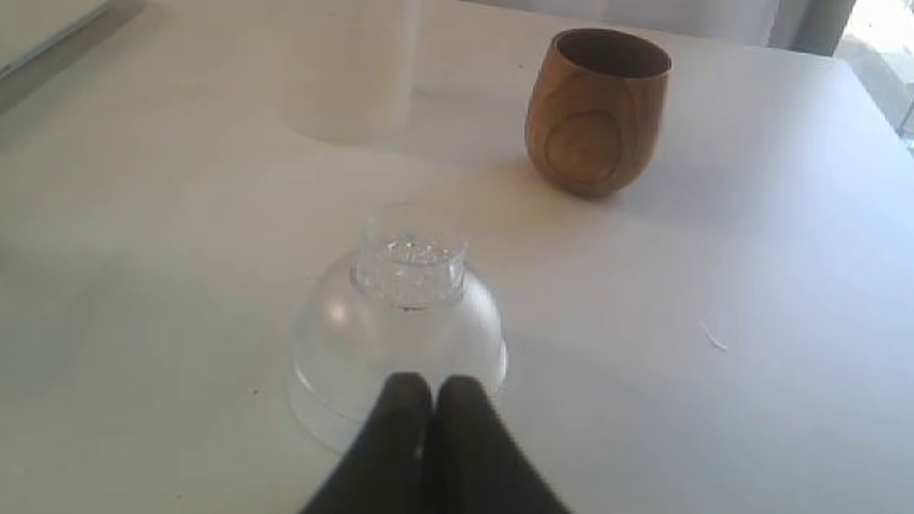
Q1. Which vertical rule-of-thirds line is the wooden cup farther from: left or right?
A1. left

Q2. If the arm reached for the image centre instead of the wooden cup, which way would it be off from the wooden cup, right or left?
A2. left

